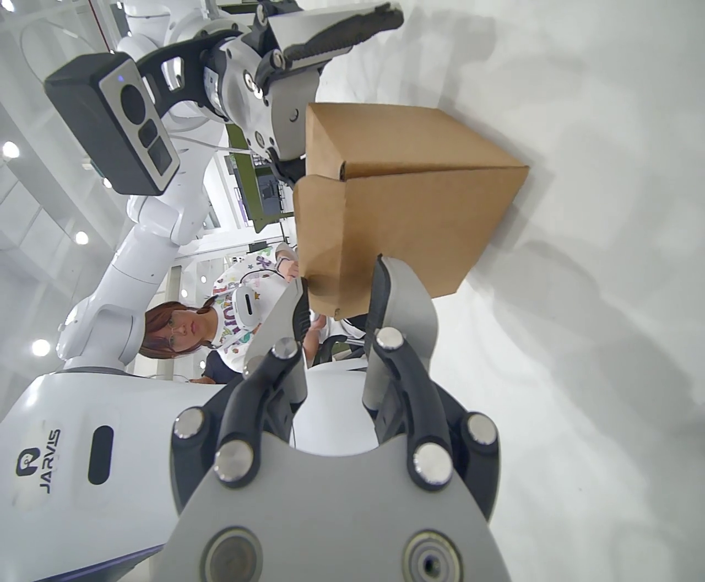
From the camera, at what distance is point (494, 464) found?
5.7cm

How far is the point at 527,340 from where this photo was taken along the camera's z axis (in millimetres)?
132

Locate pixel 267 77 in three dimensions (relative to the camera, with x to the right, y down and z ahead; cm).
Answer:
(-4.4, -10.7, 14.1)

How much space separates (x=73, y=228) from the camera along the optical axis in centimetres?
405.3

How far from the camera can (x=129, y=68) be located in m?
0.118

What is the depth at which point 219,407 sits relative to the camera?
72 millimetres

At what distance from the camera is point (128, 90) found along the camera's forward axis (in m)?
0.120

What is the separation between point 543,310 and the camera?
0.119 meters

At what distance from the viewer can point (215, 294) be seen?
974 millimetres

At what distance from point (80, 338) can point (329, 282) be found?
56.0 cm

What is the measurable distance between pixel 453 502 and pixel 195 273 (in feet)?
21.133

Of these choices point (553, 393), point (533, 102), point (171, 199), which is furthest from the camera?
point (171, 199)

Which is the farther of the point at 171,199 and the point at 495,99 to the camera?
the point at 171,199

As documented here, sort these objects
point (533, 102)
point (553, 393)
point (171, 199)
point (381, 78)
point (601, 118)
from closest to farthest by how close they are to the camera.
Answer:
point (601, 118), point (533, 102), point (553, 393), point (381, 78), point (171, 199)

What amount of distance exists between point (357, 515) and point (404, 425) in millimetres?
23

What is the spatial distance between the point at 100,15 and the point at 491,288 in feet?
25.911

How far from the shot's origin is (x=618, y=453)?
95 millimetres

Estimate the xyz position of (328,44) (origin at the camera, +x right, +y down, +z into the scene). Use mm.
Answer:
(-8, -96, 107)

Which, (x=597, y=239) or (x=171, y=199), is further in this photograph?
(x=171, y=199)

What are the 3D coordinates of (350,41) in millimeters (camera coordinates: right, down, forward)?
(1, -100, 109)

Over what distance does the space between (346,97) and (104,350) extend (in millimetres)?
569

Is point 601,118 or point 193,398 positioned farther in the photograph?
point 193,398

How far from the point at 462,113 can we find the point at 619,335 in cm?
12.4
